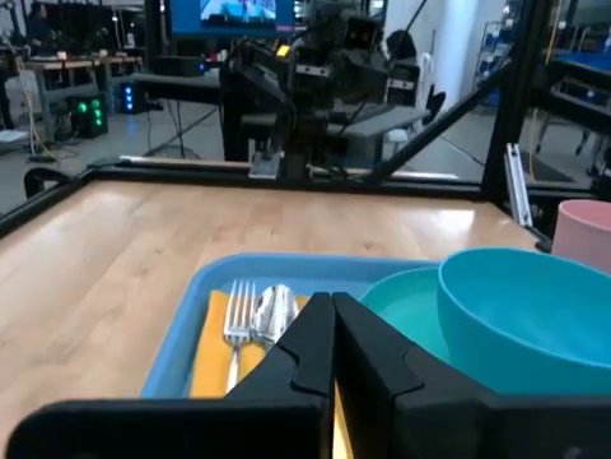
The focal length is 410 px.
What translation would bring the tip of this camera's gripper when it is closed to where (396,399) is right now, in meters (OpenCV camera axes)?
(0.007, 0.004, -0.051)

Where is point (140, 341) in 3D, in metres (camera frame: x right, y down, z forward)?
(-0.145, 0.098, 0.354)

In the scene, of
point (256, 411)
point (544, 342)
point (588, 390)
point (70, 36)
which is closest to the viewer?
point (256, 411)

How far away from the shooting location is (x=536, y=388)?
245mm

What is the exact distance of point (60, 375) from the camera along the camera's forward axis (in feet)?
1.015

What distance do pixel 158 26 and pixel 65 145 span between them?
3.762 meters

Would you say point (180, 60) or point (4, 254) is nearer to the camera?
point (4, 254)

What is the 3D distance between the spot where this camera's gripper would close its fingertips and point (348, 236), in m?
0.486

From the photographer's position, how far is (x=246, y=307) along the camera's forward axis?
37.9 centimetres

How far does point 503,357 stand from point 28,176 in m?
0.745

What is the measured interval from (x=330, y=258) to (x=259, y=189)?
0.339m

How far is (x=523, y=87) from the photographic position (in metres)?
0.702

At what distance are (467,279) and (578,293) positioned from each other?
0.277 feet

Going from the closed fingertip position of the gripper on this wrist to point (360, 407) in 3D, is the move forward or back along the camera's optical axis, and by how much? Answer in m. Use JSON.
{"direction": "back", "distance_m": 0.033}

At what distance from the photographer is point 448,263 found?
1.134 ft

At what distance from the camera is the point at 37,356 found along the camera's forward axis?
326mm

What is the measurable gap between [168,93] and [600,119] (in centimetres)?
110.1

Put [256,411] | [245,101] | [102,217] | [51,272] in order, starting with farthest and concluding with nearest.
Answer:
[245,101] → [102,217] → [51,272] → [256,411]

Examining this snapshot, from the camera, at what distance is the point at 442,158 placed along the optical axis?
3219 millimetres

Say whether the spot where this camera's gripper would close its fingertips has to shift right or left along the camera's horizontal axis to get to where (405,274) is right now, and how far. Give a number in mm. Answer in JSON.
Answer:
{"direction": "right", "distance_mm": 94}

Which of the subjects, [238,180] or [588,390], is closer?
[588,390]

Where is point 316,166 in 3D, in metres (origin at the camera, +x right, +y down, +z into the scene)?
(0.019, -0.120, 0.787)

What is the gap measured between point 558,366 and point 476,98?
0.581 m

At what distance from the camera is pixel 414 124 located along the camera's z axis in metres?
1.350

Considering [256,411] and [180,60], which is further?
[180,60]

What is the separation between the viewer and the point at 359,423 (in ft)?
0.258

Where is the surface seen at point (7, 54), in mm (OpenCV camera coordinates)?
(-2894, -1698, 3849)
